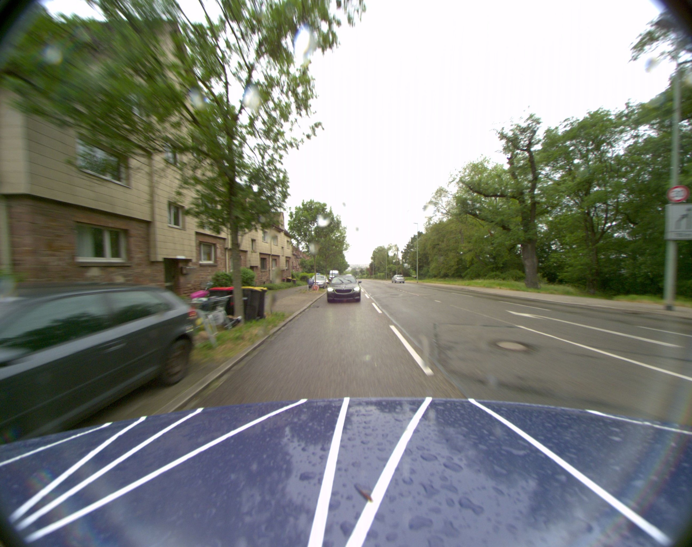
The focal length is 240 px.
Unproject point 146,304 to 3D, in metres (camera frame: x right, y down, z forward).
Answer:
(-2.64, 0.37, 3.19)

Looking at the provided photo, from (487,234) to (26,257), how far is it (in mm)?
43396

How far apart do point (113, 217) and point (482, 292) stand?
22121 mm

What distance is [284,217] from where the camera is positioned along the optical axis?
7.48m

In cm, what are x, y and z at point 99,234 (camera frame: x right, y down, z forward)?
(-994, -168, 974)

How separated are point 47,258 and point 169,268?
5632 millimetres

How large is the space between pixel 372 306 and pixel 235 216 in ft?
24.4

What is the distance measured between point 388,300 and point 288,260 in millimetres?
23184

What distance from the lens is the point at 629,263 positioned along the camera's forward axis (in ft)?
104

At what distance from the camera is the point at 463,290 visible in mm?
20285

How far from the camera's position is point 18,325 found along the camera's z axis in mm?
1930

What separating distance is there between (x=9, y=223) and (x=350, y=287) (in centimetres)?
1179

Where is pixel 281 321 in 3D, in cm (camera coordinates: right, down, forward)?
(-219, 152, 810)

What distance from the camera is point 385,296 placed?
53.1 ft

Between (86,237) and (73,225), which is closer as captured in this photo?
(73,225)

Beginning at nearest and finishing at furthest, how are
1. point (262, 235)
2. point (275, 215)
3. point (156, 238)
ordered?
point (262, 235), point (275, 215), point (156, 238)

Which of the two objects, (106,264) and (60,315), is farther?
(106,264)

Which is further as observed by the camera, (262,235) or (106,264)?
(106,264)

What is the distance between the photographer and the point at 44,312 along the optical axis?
216cm

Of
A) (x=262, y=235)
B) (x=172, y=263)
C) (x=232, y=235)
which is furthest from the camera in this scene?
(x=172, y=263)

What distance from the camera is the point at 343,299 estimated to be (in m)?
13.1

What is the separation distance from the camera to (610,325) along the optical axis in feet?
23.1

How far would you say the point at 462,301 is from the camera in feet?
41.0
